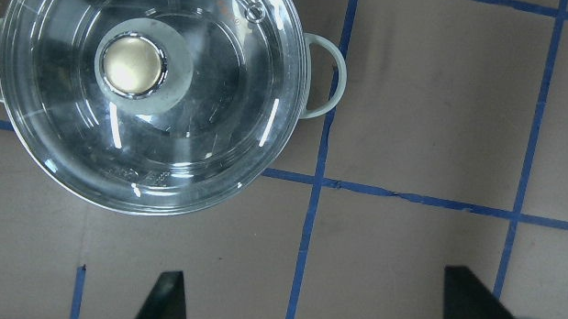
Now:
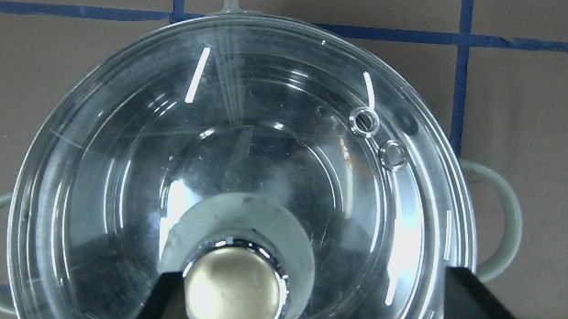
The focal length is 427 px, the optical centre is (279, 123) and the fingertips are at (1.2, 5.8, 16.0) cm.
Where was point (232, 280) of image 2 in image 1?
[133, 54]
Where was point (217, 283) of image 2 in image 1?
[124, 55]
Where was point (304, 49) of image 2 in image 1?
out of view
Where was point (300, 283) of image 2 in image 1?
[182, 80]
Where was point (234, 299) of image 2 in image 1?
[132, 65]
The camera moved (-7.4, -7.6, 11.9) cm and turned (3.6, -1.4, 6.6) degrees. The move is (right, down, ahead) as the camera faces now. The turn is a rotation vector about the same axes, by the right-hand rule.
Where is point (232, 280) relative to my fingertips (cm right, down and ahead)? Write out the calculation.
Match in image 1: (133, 54)
Lens distortion: small
Without the rotation = (133, 54) rotated by (-3.6, 1.4, -6.6) degrees = (140, 98)
Shift in y = 98 - 280 = -182 px
Pixels from centre = 98 - 123 = -25 px
Depth = (focal length * move down - pixels from centre * move ahead) / shift = (427 * (-7.6) - (-25) * 11.9) / (-182) = (-3245.2 - (-297.5)) / (-182) = -2947.7 / (-182) = 16.2 cm
Right of the camera = (x - centre x) * depth / focal length = (232 - 279) * 16.2 / 427 = -1.8 cm
Down from the camera = (y - centre y) * depth / focal length = (280 - 123) * 16.2 / 427 = 6.0 cm
Offset = (right, down, depth) - fingertips = (-1.8, 6.0, 16.2) - (1.2, 5.8, 16.0) = (-3.0, 0.2, 0.2) cm
Between the fingers? maybe
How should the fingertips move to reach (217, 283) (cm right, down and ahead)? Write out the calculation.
Match in image 1: (124, 55)
Lens distortion: small
Without the rotation = (124, 55) rotated by (-3.6, 1.4, -6.6) degrees = (132, 100)
Shift in y = 100 - 283 = -183 px
Pixels from centre = 100 - 123 = -23 px
Depth = (focal length * move down - pixels from centre * move ahead) / shift = (427 * (-7.6) - (-23) * 11.9) / (-183) = (-3245.2 - (-273.7)) / (-183) = -2971.5 / (-183) = 16.2 cm
Right of the camera = (x - centre x) * depth / focal length = (217 - 279) * 16.2 / 427 = -2.4 cm
Down from the camera = (y - centre y) * depth / focal length = (283 - 123) * 16.2 / 427 = 6.1 cm
Offset = (right, down, depth) - fingertips = (-2.4, 6.1, 16.2) - (1.2, 5.8, 16.0) = (-3.6, 0.3, 0.2) cm
Between the fingers? maybe
